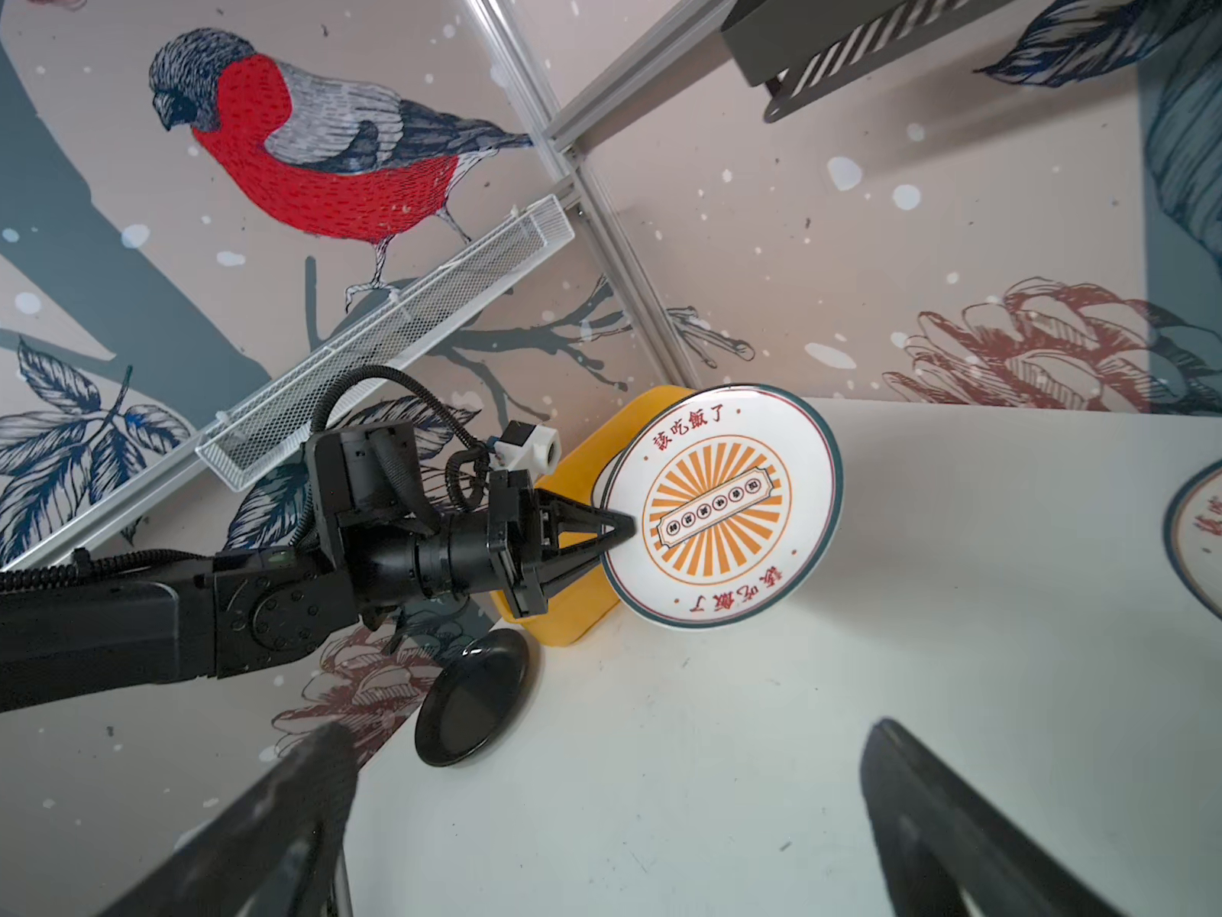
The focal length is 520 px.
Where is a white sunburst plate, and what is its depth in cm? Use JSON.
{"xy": [720, 509], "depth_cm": 37.5}
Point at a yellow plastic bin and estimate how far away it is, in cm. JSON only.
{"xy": [577, 620], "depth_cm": 54.6}
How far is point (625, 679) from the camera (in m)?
0.492
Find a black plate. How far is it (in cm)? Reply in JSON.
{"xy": [470, 698], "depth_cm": 58.0}
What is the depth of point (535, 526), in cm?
36.7
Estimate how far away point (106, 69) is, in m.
0.478
